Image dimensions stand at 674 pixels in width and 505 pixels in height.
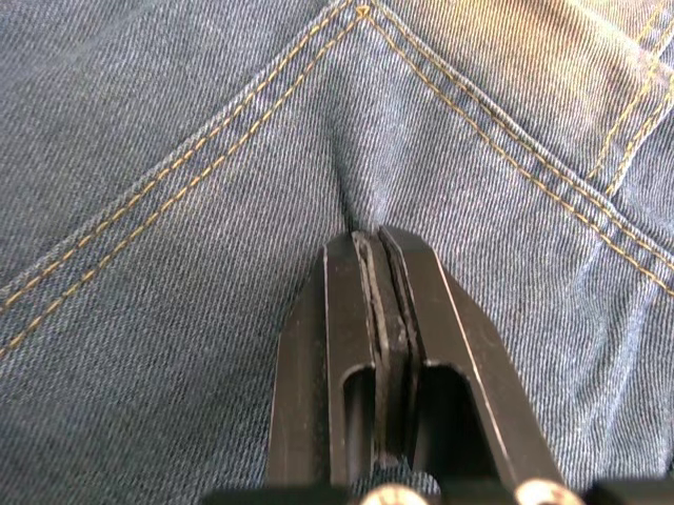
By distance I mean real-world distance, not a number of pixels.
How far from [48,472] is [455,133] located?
113 mm

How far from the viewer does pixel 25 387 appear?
0.247 ft

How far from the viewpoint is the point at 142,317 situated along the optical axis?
8.4 centimetres

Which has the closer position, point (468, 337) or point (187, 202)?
point (468, 337)

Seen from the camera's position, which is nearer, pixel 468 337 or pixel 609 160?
pixel 468 337

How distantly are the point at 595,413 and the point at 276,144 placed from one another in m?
0.10

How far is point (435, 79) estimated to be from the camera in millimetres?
109

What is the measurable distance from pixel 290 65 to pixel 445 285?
69 millimetres

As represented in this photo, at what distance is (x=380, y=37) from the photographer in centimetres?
10.9

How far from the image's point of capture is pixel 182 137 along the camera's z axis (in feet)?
0.31

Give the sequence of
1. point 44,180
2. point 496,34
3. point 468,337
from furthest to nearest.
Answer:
1. point 496,34
2. point 44,180
3. point 468,337

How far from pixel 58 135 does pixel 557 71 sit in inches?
4.98

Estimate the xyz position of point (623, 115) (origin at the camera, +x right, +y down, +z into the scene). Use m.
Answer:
(0.079, -0.036, 0.112)

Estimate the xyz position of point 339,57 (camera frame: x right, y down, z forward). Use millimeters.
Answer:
(0, -48, 105)

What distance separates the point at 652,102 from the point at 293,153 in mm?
101

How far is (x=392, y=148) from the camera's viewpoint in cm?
10.3

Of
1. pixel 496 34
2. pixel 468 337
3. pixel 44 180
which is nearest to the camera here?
pixel 468 337

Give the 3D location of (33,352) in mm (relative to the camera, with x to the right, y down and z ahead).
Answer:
(-57, 20, 76)

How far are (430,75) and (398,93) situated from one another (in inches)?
0.44

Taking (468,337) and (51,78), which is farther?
(51,78)

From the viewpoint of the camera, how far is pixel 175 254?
87 mm

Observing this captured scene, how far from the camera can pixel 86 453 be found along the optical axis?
0.07 meters

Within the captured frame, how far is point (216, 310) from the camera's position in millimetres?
87
